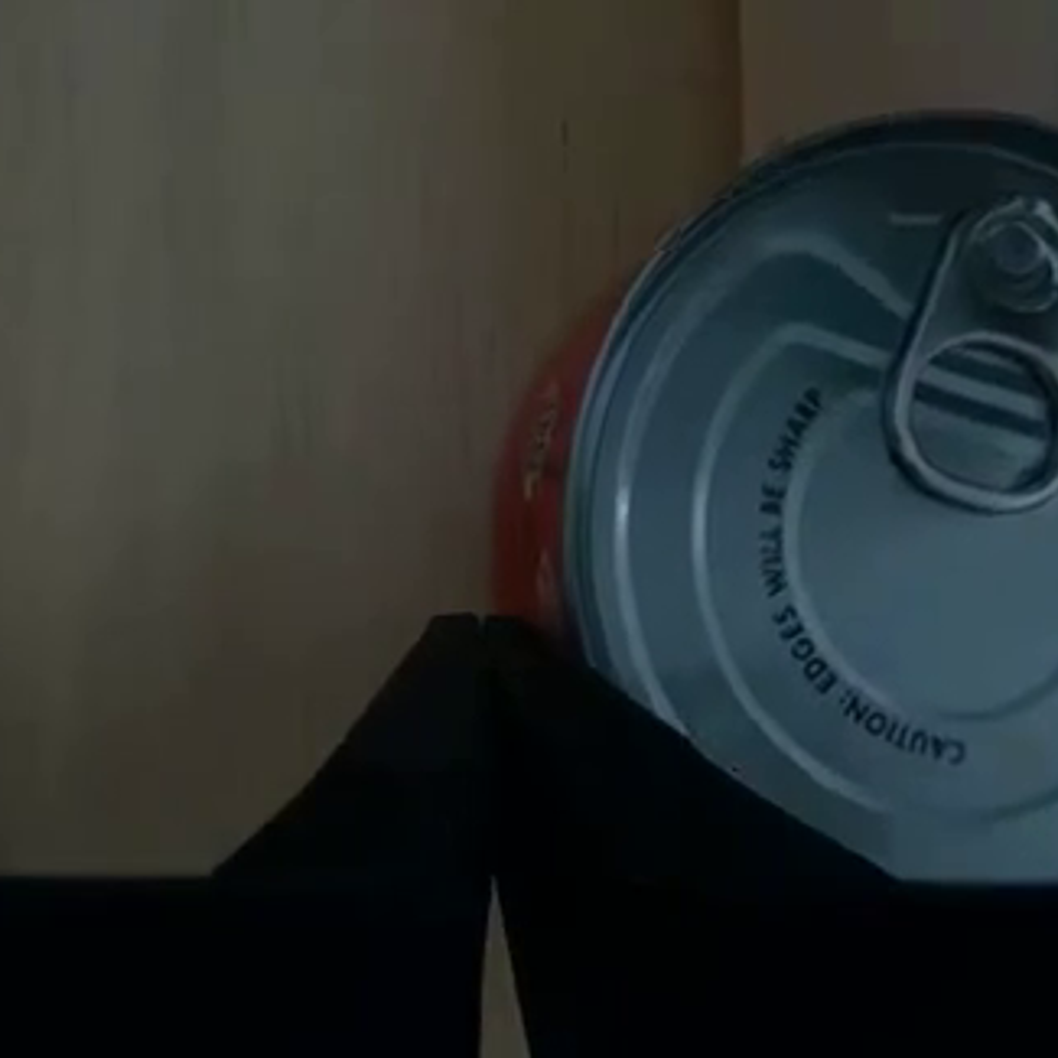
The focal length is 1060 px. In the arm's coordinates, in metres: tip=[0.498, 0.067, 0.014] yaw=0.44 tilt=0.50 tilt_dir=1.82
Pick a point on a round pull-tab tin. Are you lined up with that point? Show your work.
Round pull-tab tin: pixel (1030, 688)
Spot straight below the gripper: (449, 652)
Gap right in the image ≈ 0.052 m
Gap up in the image ≈ -0.003 m
Image right, in the arm's axes = (cos(yaw), sin(yaw)) = (cos(0.44), sin(0.44)) = (0.905, 0.426)
Image up, in the arm's axes = (-sin(yaw), cos(yaw)) = (-0.426, 0.905)
Move = gap right × image right + gap up × image up = 0.052 × (0.905, 0.426) + (-0.003) × (-0.426, 0.905) = (0.048, 0.019) m
New position = tip + move = (0.498, 0.067) + (0.048, 0.019) = (0.546, 0.086) m
Distance to move = √(0.048² + 0.019²) = 0.052 m
Lined up (within 0.02 m)? 0.052 ≥ 0.02, so no
